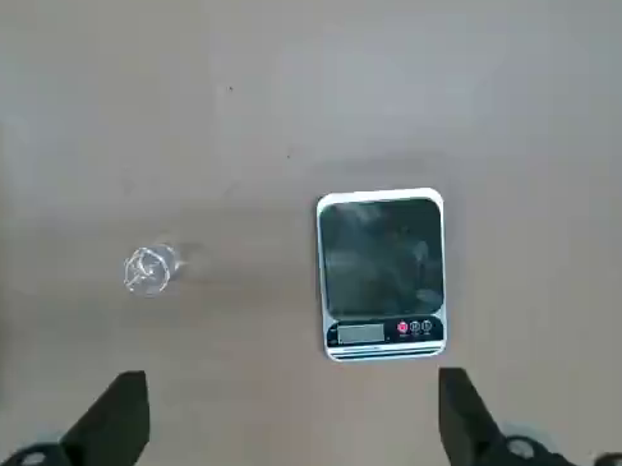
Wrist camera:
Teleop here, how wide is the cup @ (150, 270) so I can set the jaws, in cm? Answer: about 7.4 centimeters
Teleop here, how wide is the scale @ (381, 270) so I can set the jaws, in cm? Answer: about 14.8 centimeters
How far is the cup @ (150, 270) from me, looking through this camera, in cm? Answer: about 58.3 centimeters
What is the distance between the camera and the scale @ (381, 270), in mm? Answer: about 578 millimeters
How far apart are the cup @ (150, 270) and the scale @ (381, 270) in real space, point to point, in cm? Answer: about 27.2 centimeters
